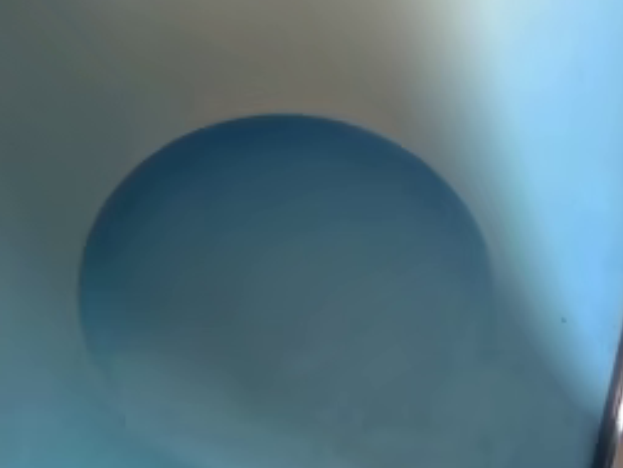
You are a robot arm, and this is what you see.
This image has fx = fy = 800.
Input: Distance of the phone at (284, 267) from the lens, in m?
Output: Somewhere near 0.076 m.
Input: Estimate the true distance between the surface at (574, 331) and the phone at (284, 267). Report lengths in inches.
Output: approx 1.2 in
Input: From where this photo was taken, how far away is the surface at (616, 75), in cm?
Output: About 7.0 cm from the camera.
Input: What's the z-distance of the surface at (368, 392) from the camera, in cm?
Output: Roughly 8.2 cm from the viewpoint.
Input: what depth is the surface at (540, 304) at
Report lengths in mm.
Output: Somewhere near 78 mm.
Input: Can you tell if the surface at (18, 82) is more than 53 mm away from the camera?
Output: Yes.
